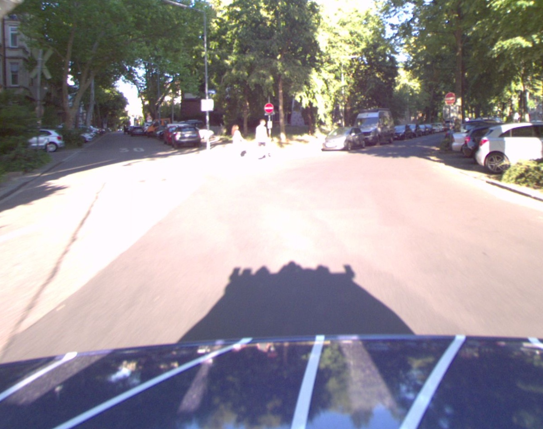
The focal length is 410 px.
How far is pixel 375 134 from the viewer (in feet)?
91.6

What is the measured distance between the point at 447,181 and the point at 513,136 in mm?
2601

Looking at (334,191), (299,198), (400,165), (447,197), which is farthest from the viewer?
(400,165)

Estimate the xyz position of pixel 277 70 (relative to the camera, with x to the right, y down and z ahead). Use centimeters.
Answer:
(54, -955, 2656)

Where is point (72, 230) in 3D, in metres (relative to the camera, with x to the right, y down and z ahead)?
(-3.14, 0.19, 7.35)

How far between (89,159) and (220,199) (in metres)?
15.4

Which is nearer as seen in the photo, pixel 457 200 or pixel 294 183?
pixel 457 200

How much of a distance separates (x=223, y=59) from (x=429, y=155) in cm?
1501

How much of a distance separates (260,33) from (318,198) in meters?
22.4

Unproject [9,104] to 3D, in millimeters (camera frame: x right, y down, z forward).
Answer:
(-10036, -4381, 16981)

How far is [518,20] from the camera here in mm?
7688

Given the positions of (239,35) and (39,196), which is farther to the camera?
(239,35)

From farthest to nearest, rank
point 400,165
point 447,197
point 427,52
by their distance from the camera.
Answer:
point 427,52 → point 400,165 → point 447,197

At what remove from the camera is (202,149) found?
2650cm

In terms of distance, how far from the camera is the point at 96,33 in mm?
31674

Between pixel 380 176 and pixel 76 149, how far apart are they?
80.9ft

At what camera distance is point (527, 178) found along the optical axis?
29.7 ft

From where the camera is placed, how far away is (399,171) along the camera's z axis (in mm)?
12699

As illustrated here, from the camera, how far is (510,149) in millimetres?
10676

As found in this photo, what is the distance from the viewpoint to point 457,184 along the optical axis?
9.84 meters

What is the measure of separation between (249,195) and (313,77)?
59.8ft

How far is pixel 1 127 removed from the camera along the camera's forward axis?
46.7 ft

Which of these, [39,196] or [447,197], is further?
[39,196]
